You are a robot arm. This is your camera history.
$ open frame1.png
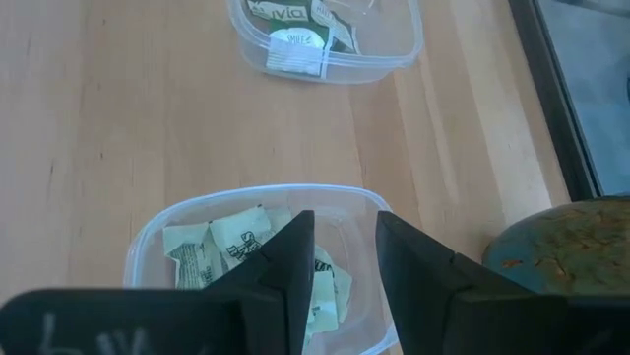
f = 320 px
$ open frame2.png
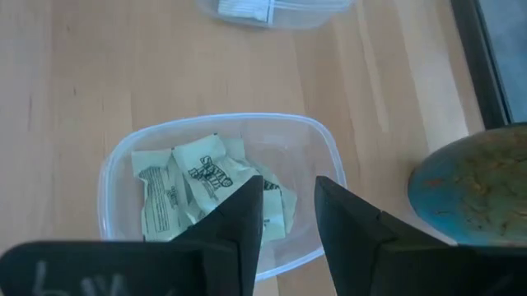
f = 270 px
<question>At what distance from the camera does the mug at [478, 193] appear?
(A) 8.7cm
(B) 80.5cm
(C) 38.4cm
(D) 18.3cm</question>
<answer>D</answer>
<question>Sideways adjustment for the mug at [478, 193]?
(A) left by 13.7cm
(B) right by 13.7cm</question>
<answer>B</answer>
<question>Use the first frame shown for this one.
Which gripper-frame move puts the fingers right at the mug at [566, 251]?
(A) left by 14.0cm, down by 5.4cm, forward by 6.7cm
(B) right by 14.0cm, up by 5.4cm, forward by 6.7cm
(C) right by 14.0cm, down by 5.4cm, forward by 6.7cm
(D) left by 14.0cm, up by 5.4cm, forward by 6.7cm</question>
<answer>C</answer>
